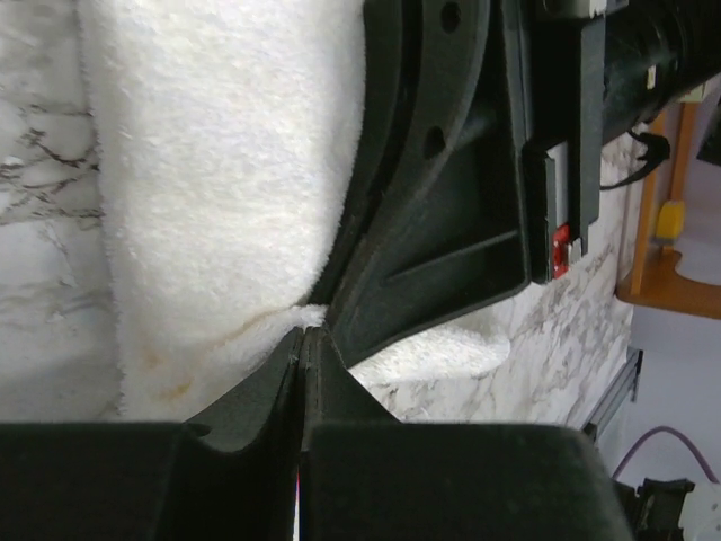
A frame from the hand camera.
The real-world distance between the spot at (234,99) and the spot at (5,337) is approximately 8.1 cm.
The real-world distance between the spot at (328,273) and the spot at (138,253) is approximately 5.9 cm.
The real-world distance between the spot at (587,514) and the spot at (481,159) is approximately 13.7 cm.
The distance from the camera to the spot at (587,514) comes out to 3.1 cm.
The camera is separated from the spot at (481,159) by 15.6 cm.
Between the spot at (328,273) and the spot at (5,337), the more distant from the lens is the spot at (328,273).
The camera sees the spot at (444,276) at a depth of 17.1 cm.
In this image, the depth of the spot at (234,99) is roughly 12.9 cm.
